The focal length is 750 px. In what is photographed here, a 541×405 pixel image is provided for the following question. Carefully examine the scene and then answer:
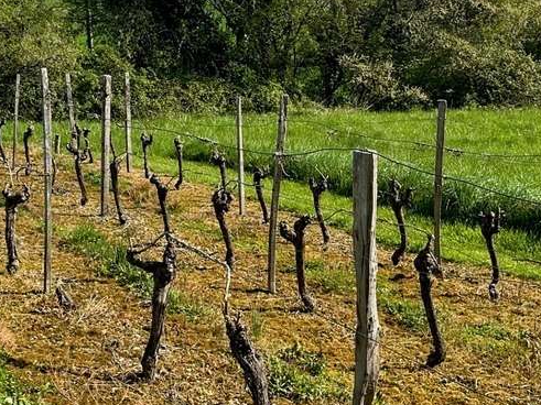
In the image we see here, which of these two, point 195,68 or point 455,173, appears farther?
point 195,68

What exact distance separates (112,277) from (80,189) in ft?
13.5

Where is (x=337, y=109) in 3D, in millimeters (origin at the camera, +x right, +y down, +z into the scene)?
(2342, -3252, 25999)

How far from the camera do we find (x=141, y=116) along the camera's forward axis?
2545 centimetres

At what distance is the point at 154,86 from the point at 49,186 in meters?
20.3

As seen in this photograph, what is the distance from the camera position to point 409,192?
9867 mm

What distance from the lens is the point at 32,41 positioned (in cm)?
2425

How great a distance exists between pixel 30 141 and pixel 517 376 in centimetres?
1506

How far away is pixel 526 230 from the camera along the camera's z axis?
1046cm

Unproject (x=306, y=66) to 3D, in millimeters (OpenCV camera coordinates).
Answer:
(1451, -5441, 29712)

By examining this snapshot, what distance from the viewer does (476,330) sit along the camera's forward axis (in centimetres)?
664

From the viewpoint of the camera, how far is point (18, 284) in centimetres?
730

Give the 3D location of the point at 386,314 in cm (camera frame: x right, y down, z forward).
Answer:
(109, 105, 708)

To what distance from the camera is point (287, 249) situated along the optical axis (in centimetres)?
931

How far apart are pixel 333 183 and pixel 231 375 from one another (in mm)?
8379

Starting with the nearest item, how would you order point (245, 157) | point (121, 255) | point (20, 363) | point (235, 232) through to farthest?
point (20, 363)
point (121, 255)
point (235, 232)
point (245, 157)

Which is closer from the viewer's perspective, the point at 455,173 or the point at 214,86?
the point at 455,173

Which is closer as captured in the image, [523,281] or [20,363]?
[20,363]

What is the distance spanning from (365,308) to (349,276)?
4.64 meters

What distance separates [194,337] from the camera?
6.14 metres

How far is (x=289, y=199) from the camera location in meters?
12.4

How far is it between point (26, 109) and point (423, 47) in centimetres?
1412

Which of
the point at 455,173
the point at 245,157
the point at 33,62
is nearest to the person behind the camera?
the point at 455,173
